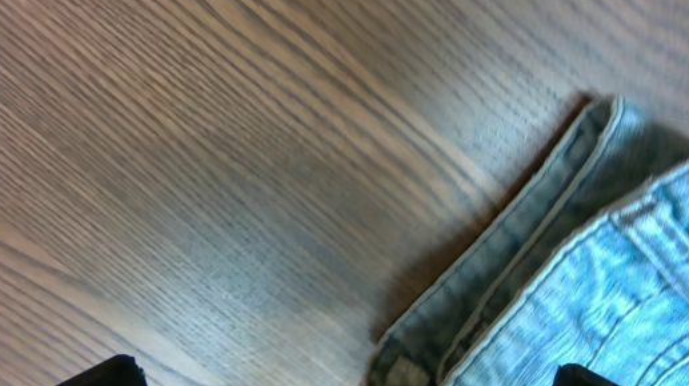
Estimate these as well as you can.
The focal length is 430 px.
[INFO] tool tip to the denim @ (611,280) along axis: 5.2cm
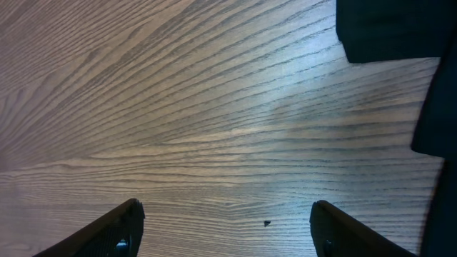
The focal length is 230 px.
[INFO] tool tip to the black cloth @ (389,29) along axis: 8.6cm
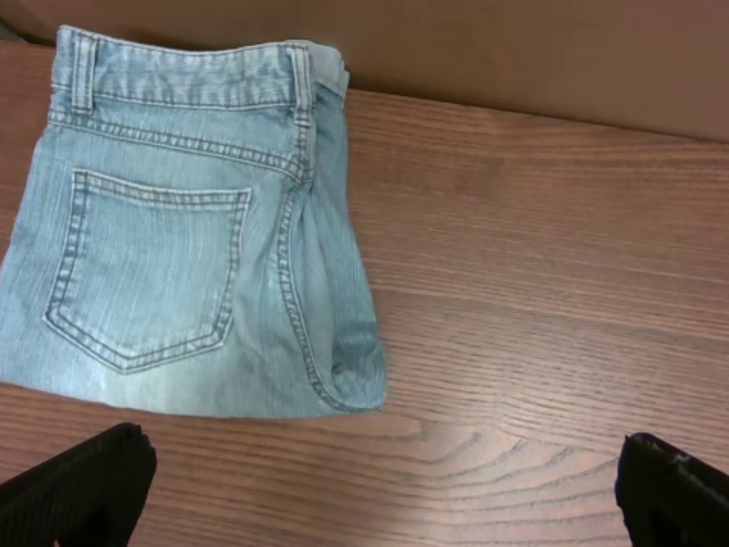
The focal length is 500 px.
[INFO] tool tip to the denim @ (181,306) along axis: 21.9cm
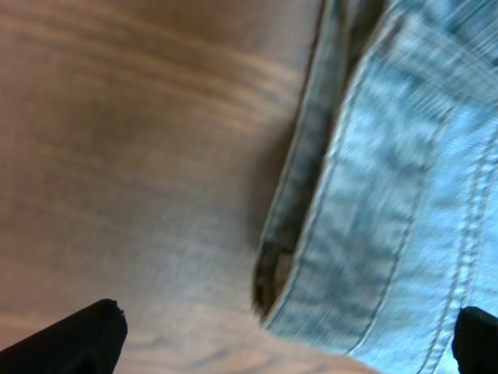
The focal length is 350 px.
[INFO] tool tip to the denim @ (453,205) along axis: 4.9cm
